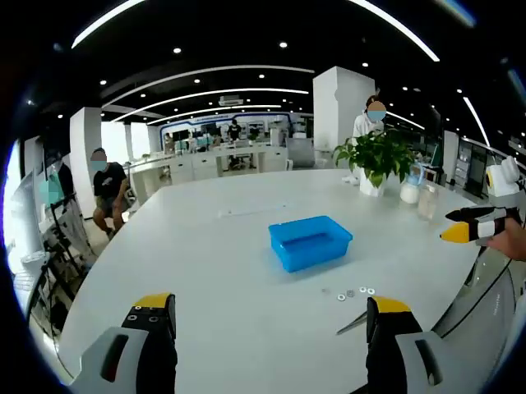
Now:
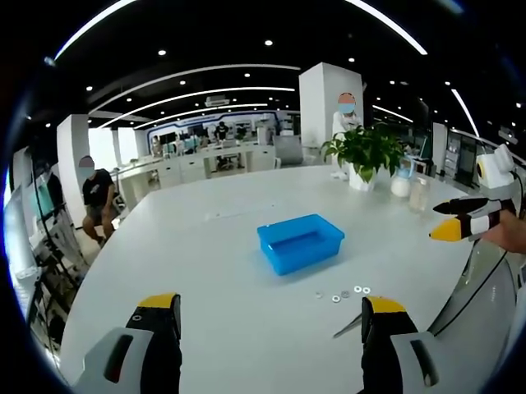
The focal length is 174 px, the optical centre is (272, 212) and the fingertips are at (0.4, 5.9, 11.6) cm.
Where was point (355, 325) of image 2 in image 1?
[359, 323]
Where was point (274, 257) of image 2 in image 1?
[285, 255]
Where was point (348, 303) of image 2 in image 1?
[353, 302]
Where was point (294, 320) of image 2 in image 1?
[300, 316]
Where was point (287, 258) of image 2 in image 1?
[296, 257]
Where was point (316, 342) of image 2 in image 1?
[319, 339]
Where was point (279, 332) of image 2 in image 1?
[284, 326]
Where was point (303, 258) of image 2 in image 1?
[312, 257]
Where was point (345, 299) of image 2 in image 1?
[350, 298]
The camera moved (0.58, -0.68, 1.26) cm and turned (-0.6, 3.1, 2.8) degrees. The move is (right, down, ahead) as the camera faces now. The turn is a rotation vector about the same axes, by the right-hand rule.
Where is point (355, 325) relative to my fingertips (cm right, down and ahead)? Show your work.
Match in image 1: (359, 323)
Lens distortion: too large to triangulate
Depth ≈ 21.5 cm
Right of the camera ≈ 13.5 cm
Down from the camera ≈ 18.5 cm
From the fingertips = (right, down, depth) − fingertips = (13.5, 18.5, 21.5) − (0.4, 5.9, 11.6) = (13.1, 12.6, 9.9) cm
Between the fingers? no
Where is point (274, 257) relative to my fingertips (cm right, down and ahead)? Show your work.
Match in image 1: (285, 255)
Lens distortion: small
With the camera's turn undone = (285, 255) rotated by (0.6, -3.1, -2.8) degrees = (278, 252)
Disparity in y = 252 − 257 = -5 px, too small to triangulate
Depth ≈ 31.8 cm
Right of the camera ≈ 0.4 cm
Down from the camera ≈ 8.5 cm
From the fingertips = (right, down, depth) − fingertips = (0.4, 8.5, 31.8) − (0.4, 5.9, 11.6) = (0.0, 2.6, 20.2) cm
Between the fingers? no
